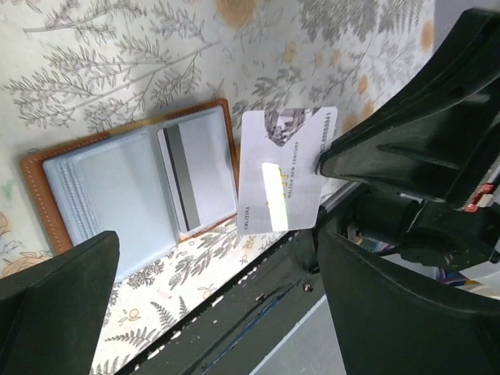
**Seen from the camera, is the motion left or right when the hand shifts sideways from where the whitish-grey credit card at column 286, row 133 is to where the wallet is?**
Left

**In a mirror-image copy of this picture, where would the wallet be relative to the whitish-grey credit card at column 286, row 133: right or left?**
Right

